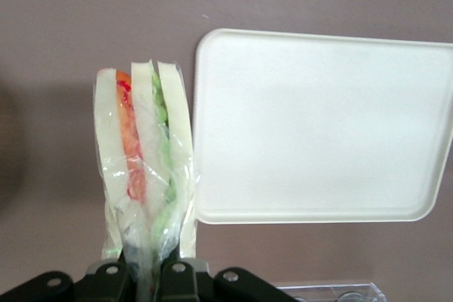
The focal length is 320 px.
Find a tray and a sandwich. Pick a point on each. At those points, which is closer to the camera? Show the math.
Tray: pixel (320, 127), depth ≈ 45.3 cm
Sandwich: pixel (145, 155), depth ≈ 15.5 cm
Comparison: 15.5 < 45.3
Closer to the camera: sandwich
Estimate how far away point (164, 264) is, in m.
0.122
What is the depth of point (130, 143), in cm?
15.8
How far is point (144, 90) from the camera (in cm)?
18.0
